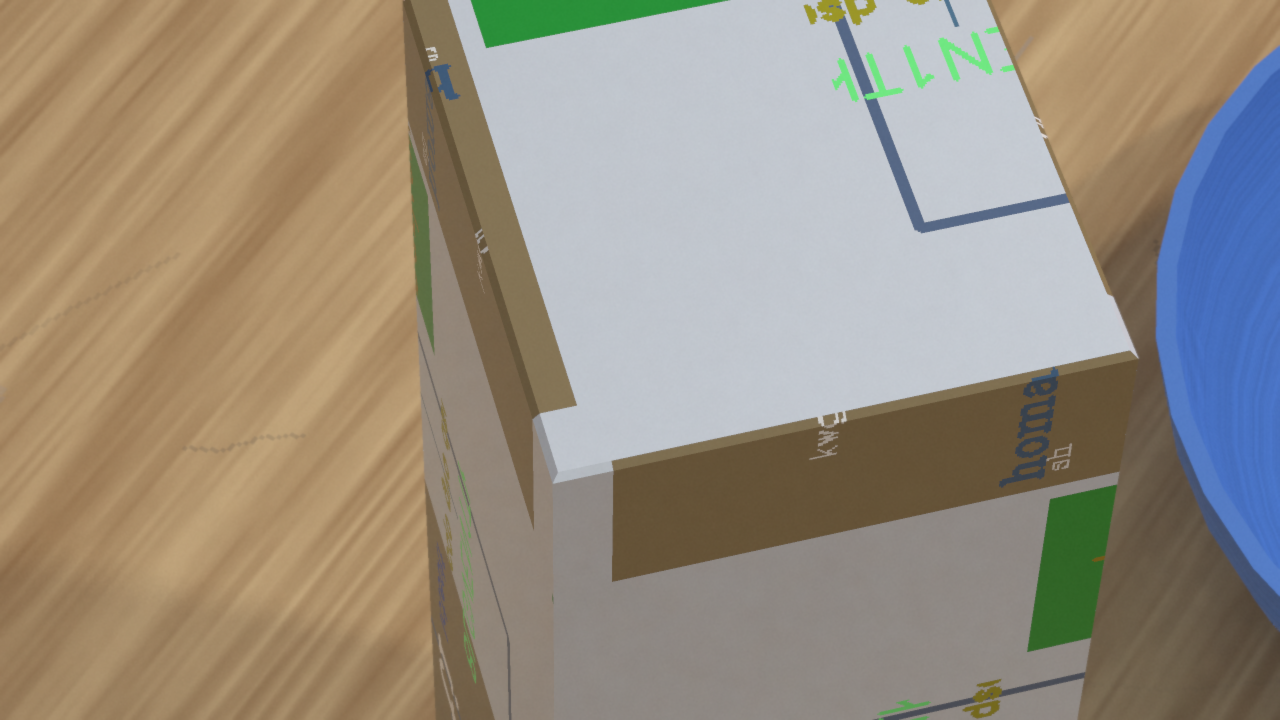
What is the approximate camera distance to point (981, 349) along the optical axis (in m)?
0.50

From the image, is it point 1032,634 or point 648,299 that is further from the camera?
point 1032,634

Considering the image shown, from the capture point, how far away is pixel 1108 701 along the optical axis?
2.293 ft

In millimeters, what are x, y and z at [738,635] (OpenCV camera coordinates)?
(11, 32, 521)

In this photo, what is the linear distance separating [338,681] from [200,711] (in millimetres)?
22

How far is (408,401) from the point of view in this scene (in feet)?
2.40

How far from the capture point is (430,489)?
23.65 inches

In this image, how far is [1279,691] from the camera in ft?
2.30

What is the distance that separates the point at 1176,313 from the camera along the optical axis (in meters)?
0.68

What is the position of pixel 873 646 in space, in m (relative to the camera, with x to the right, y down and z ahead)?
(0.027, 0.034, 0.531)

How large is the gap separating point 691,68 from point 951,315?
4.5 cm

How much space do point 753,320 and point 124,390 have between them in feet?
0.83

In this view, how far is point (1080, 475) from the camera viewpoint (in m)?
0.51

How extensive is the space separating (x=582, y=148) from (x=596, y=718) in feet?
0.22

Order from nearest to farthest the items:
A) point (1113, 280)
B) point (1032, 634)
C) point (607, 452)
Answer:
point (607, 452), point (1032, 634), point (1113, 280)

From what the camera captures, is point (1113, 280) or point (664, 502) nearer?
point (664, 502)

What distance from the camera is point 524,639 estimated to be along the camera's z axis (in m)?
0.54

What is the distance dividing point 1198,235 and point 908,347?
21.3 cm

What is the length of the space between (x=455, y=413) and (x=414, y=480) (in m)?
0.17

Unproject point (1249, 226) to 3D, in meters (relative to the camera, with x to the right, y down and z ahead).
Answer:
(0.096, -0.021, 0.716)

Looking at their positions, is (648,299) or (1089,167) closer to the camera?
(648,299)

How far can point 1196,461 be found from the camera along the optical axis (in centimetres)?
66.5

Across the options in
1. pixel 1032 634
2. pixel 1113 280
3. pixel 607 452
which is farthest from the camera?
pixel 1113 280
